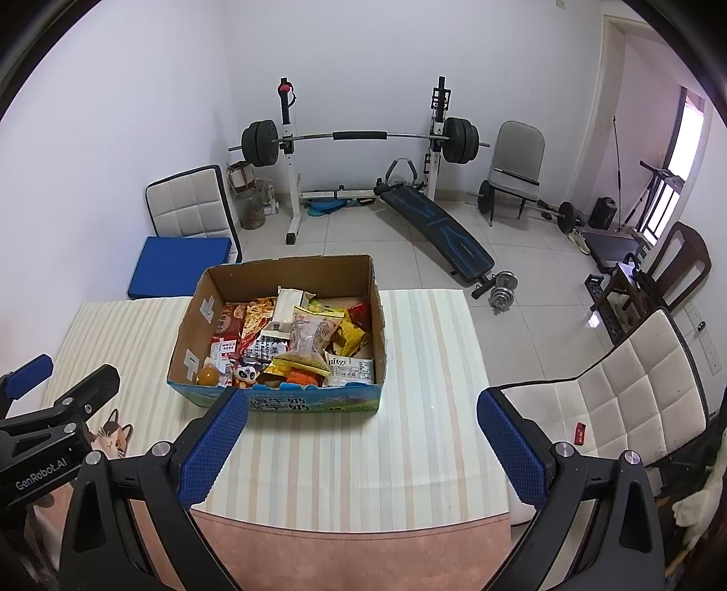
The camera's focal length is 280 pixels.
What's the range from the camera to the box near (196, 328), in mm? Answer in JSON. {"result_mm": 457}
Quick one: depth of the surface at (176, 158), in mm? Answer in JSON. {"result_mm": 1090}
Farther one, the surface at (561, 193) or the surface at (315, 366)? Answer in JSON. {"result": "surface at (561, 193)"}
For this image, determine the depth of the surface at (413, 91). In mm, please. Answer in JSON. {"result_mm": 1434}
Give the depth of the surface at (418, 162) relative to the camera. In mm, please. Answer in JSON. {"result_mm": 1838}
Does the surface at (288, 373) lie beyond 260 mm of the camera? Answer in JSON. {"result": true}
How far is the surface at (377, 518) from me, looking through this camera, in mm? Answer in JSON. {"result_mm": 331}
